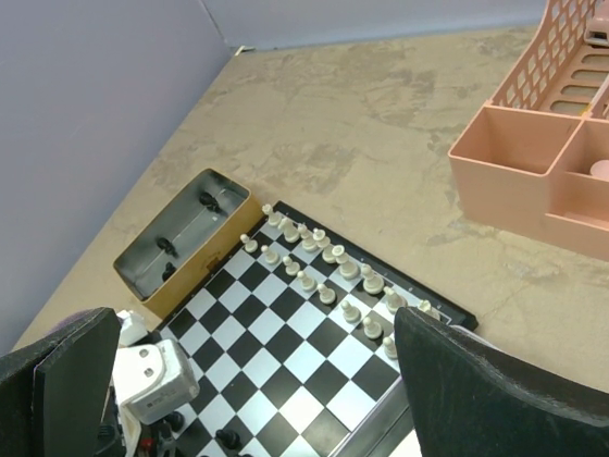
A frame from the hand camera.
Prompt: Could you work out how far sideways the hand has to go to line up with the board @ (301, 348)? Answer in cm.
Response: right 4.2 cm

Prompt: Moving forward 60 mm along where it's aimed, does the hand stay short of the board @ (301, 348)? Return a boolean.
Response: true

